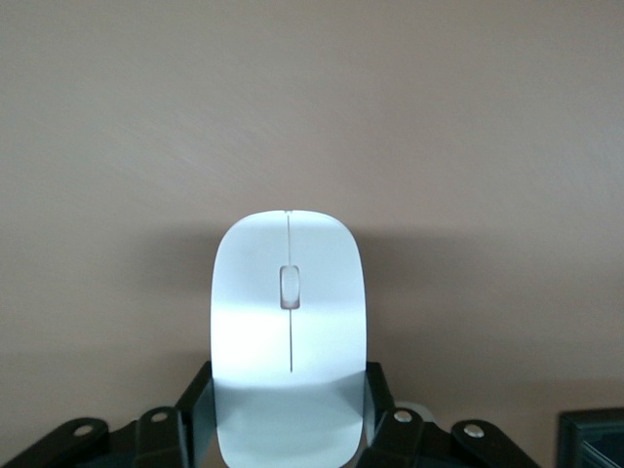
How far is the mouse located at (289, 328) from the point at (520, 85) (inches)? Round it. Answer: 7 in.
Is the point at (409, 146) more distant from the camera than 3.6 in? Reply YES or NO. Answer: YES.
The point at (252, 448) is it farther from camera than the point at (413, 130)? Reply YES or NO. Answer: NO.
